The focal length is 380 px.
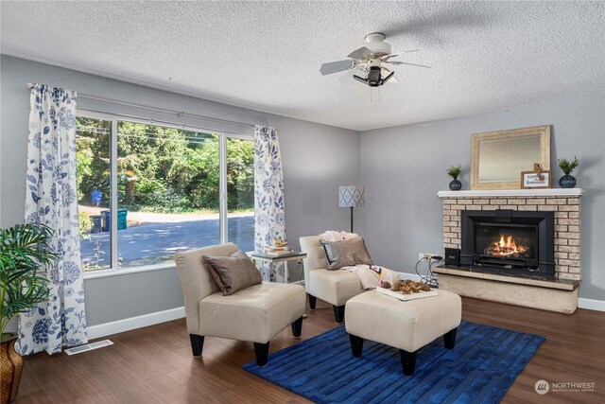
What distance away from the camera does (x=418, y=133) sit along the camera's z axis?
595 cm

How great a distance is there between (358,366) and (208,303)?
51.0 inches

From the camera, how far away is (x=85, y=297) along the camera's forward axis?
356 cm

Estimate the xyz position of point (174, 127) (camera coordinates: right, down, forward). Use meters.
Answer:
(-1.45, -0.85, 4.31)

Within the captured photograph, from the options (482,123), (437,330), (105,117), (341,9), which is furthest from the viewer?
(482,123)

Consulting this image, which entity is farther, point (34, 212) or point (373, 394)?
point (34, 212)

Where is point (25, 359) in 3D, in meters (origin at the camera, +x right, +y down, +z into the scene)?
(-2.26, 1.28, 3.10)

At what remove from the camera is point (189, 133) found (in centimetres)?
448

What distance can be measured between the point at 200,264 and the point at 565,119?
454 centimetres

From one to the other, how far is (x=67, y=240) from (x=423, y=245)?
4678 millimetres

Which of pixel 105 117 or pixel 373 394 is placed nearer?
pixel 373 394

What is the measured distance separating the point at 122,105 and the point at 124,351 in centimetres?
235

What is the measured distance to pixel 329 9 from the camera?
2.40 meters

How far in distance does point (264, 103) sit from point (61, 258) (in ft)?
9.07

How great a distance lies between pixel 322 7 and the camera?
237 cm

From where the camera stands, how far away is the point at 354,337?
3.08 metres

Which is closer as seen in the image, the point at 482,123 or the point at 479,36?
the point at 479,36

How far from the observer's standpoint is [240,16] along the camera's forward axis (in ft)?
8.20

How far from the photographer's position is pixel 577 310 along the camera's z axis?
14.5 feet

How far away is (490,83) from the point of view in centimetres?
391

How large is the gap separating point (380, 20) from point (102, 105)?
2747mm

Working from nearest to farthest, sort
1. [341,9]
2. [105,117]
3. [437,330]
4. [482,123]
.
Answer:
[341,9]
[437,330]
[105,117]
[482,123]

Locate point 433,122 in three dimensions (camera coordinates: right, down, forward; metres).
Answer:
(1.99, -1.21, 5.78)
